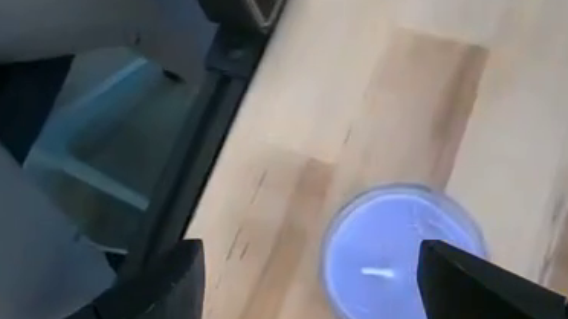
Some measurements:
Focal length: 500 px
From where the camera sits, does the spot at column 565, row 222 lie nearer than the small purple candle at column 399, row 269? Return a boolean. false
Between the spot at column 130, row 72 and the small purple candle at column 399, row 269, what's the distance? 103.1 centimetres
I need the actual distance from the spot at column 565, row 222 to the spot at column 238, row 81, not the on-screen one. 14.7 centimetres
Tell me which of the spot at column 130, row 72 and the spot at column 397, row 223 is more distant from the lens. the spot at column 130, row 72
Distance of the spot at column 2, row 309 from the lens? 57.7 centimetres
